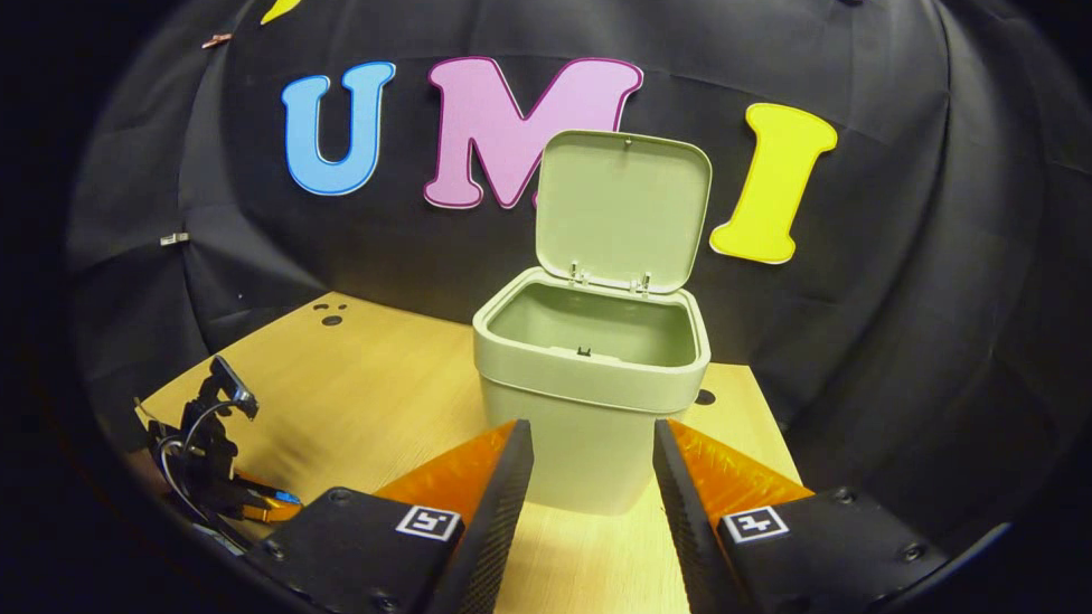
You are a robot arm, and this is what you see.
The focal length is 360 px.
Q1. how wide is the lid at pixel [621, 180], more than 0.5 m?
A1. no

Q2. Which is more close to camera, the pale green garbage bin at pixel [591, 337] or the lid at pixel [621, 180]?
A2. The lid is closer.

